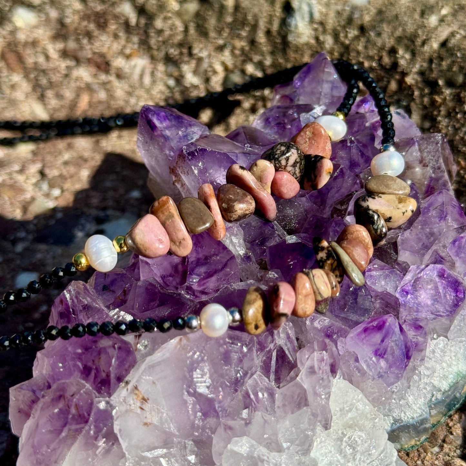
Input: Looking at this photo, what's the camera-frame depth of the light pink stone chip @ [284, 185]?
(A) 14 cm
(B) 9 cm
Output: A
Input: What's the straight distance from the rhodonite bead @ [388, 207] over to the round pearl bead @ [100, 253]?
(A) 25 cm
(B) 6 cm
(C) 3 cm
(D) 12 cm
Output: B
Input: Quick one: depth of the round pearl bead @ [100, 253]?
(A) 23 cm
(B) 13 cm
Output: B
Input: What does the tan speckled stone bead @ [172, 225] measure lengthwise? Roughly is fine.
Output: 1 cm.
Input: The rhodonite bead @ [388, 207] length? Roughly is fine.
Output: 1 cm.
